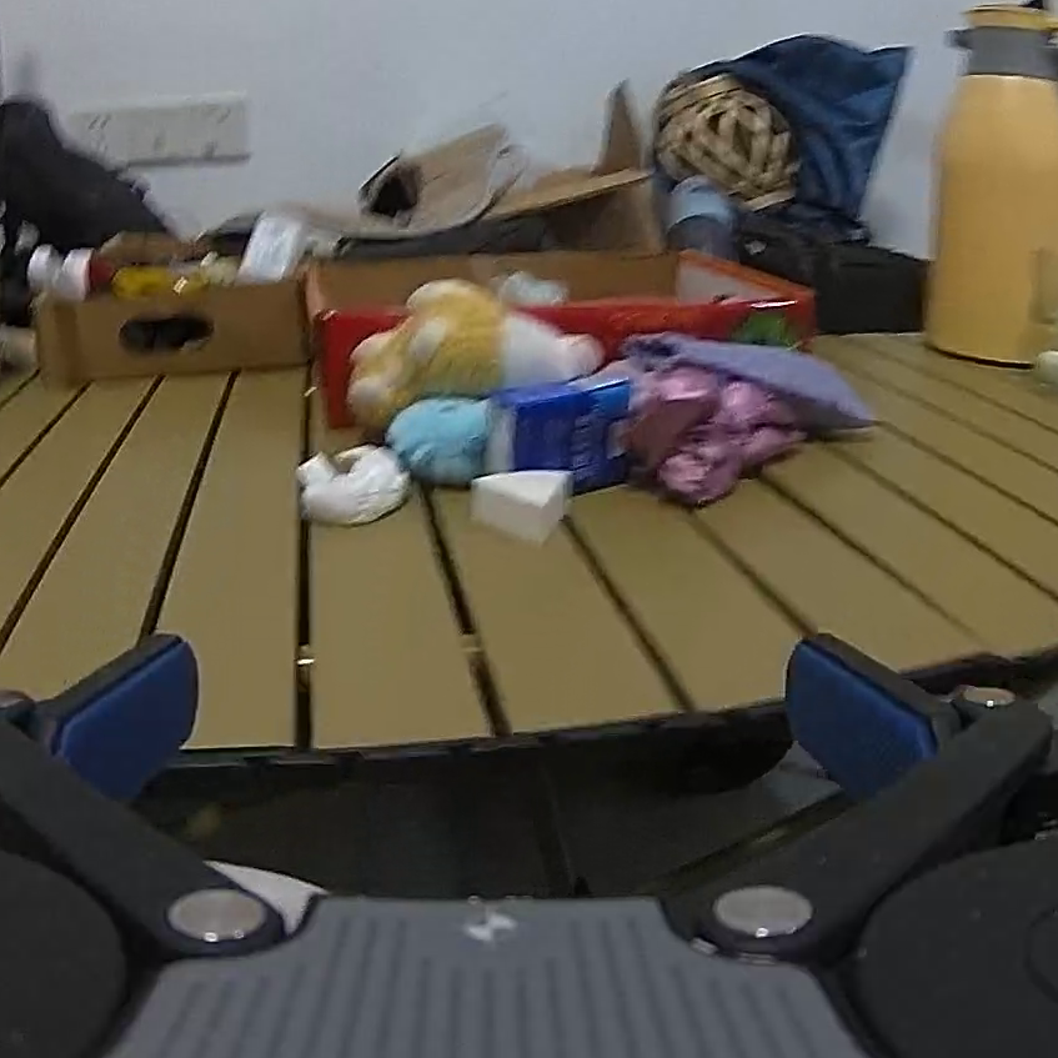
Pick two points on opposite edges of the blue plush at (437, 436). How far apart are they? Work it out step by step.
True size ≈ 4.3 cm
Opposite edges: (437, 397), (437, 484)
Size in the image = 484 - 397 = 87 px
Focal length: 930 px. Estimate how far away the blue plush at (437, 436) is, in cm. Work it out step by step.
Distance = focal length * true size / size in the image = 930 * 4.3 / 87 = 46.0 cm
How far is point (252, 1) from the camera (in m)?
1.182
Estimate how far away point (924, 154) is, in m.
1.417
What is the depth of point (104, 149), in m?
1.200
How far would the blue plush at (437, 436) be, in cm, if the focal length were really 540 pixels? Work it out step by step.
Distance = focal length * true size / size in the image = 540 * 4.3 / 87 = 26.7 cm
